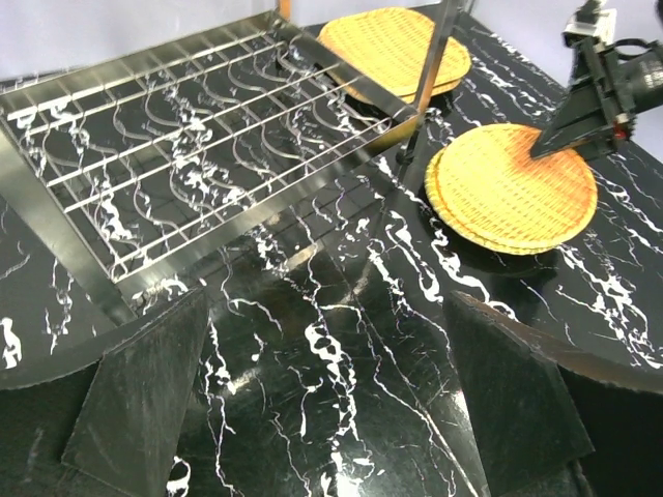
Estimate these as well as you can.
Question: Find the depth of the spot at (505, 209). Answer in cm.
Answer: Approx. 47.8 centimetres

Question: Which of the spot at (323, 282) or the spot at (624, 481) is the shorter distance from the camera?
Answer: The spot at (624, 481)

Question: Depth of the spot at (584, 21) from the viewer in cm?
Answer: Approx. 43.9 centimetres

